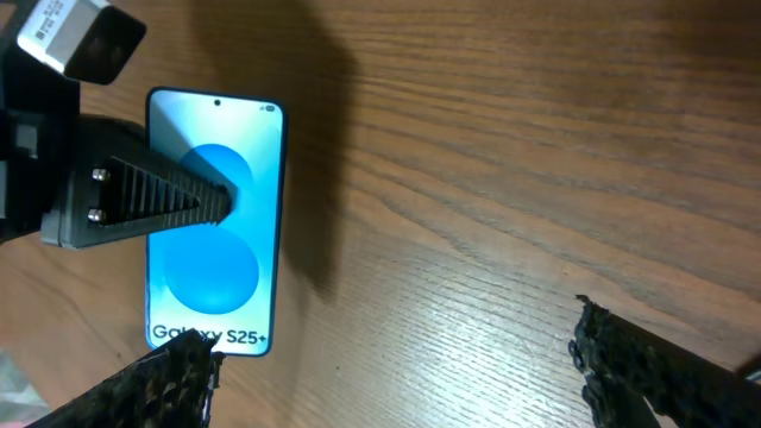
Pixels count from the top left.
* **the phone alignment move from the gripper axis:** 9 cm to the left, 2 cm up
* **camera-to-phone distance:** 21 cm
